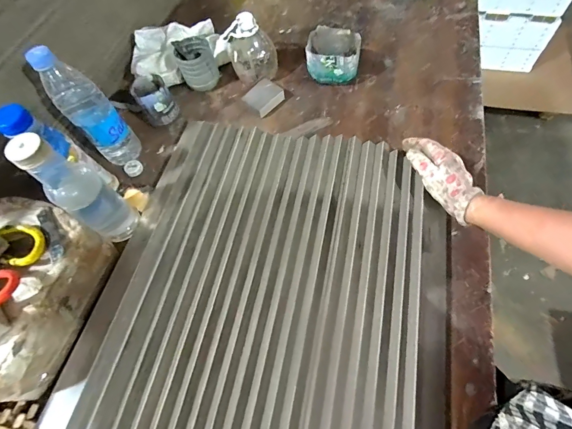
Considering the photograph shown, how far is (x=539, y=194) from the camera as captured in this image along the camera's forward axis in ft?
3.892

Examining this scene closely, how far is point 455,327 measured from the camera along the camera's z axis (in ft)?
1.452

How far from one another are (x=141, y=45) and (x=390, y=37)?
520 mm

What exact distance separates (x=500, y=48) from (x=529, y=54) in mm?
134

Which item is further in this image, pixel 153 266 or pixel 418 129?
pixel 418 129

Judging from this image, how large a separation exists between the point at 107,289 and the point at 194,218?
160 millimetres

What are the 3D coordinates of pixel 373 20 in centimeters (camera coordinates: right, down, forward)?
(19.7, -43.5, 74.5)

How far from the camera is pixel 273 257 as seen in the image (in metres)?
0.477

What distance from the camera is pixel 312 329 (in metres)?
0.428

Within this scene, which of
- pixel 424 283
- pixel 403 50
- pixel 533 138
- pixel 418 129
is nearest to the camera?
pixel 424 283

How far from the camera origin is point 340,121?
629mm

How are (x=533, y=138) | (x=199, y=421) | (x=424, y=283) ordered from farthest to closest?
(x=533, y=138) > (x=424, y=283) > (x=199, y=421)

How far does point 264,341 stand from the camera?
42.7 cm

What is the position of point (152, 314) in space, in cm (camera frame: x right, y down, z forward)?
(-17.5, 13.2, 45.8)

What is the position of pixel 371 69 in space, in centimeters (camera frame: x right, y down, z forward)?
(17.4, -29.4, 67.2)

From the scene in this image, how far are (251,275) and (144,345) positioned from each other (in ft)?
0.519

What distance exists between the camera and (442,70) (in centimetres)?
66.1

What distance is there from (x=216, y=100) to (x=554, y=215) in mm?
585

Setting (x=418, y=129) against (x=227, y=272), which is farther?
(x=418, y=129)

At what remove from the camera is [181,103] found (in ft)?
2.228

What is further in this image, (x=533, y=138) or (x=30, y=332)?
(x=533, y=138)

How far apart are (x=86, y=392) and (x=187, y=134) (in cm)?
42.0

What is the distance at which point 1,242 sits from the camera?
1.393 ft
